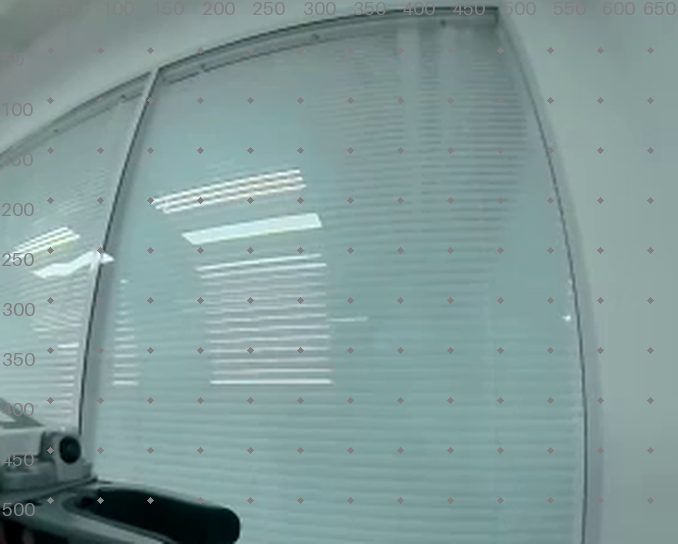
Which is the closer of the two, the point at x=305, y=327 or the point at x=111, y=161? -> The point at x=305, y=327.
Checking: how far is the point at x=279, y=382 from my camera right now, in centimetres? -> 64.5 centimeters.
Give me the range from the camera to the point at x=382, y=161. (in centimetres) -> 80.7 centimeters.
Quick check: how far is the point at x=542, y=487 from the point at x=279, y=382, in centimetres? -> 50.3 centimeters.
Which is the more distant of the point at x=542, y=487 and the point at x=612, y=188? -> The point at x=612, y=188.
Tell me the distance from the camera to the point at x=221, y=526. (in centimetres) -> 17.3 centimeters.
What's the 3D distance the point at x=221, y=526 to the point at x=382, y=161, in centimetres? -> 76.0 centimeters.
